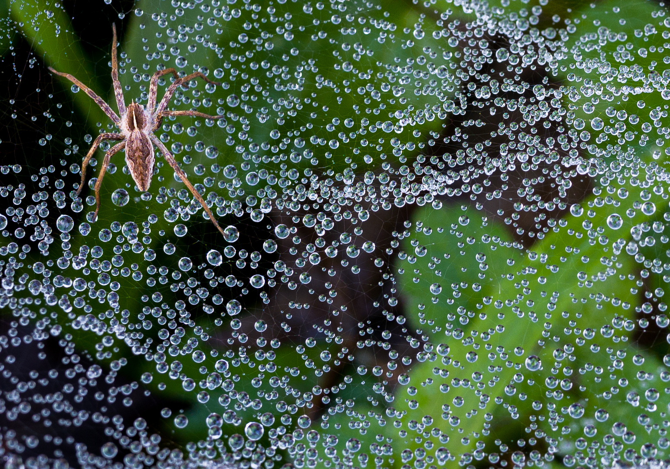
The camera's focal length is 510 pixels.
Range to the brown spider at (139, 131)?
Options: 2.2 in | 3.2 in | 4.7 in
2.2 in
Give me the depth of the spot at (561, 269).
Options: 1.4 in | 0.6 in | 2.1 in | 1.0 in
2.1 in
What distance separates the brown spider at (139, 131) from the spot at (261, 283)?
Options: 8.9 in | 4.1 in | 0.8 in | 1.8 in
0.8 in
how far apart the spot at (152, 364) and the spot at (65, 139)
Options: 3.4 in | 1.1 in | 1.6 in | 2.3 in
1.1 in
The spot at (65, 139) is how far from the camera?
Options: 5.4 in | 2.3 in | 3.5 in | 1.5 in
2.3 in
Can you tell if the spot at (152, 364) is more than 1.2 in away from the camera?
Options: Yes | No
Yes
